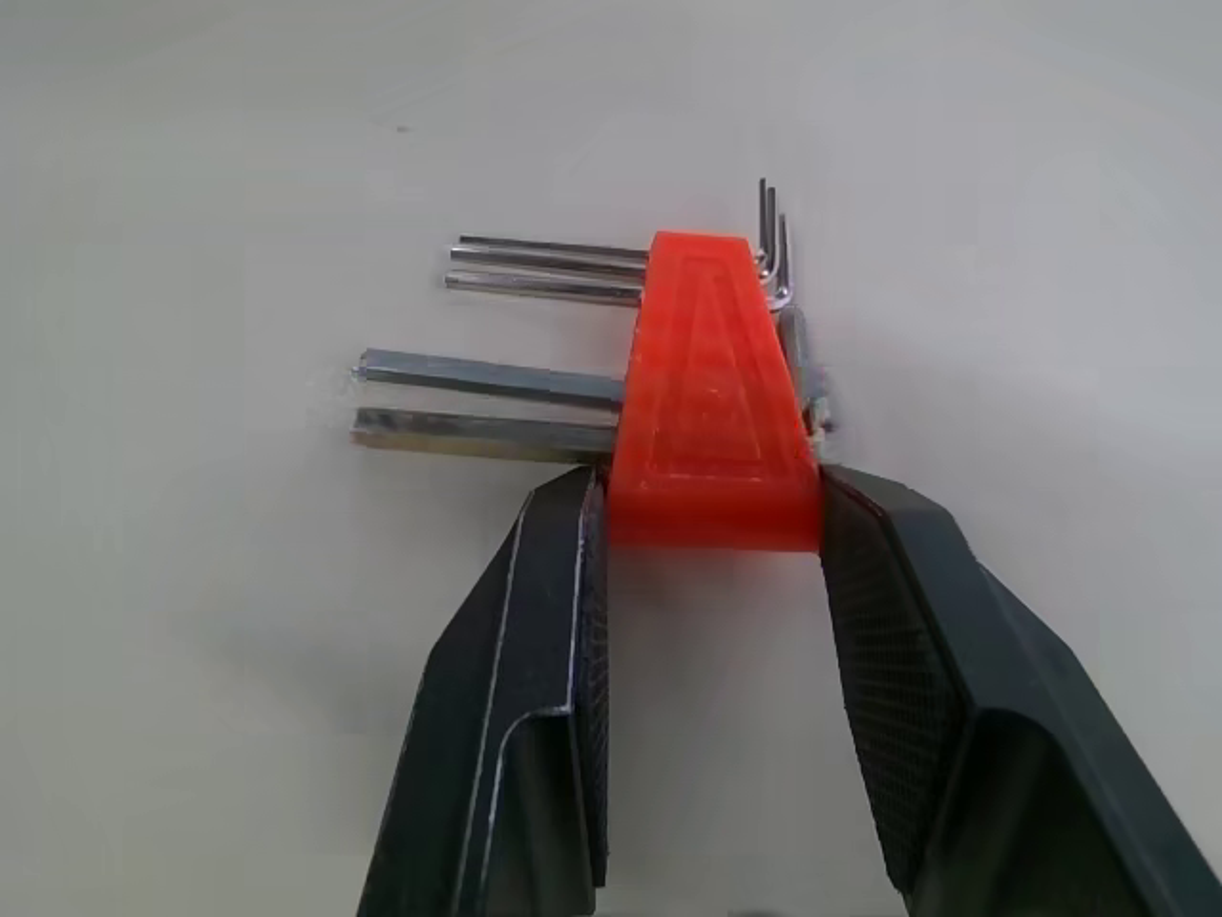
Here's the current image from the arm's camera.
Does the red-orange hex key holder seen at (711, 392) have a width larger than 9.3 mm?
Yes
